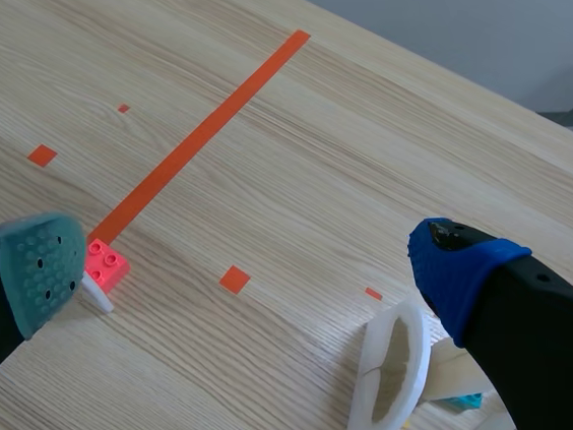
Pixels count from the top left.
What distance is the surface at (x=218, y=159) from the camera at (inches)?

15.5

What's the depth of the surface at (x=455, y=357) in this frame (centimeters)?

28.3

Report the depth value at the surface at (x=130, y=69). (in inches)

17.1

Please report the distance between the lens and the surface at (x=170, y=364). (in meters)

0.295

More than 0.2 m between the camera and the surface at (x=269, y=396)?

yes

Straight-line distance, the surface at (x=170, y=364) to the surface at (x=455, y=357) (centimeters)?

20.9

